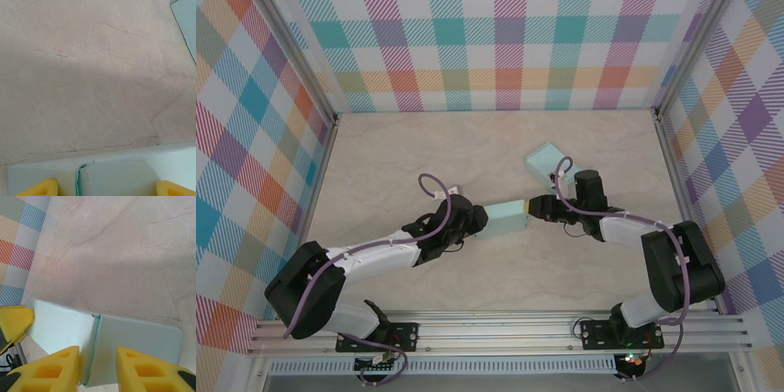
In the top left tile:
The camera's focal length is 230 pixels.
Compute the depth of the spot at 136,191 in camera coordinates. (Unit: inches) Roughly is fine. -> 3
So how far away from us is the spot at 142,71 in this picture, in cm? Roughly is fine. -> 25
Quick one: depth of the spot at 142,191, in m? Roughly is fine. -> 0.08
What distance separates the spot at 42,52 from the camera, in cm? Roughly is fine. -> 19
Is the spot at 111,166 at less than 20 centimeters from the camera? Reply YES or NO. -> YES.
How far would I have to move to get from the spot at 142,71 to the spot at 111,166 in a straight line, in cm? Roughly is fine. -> 18
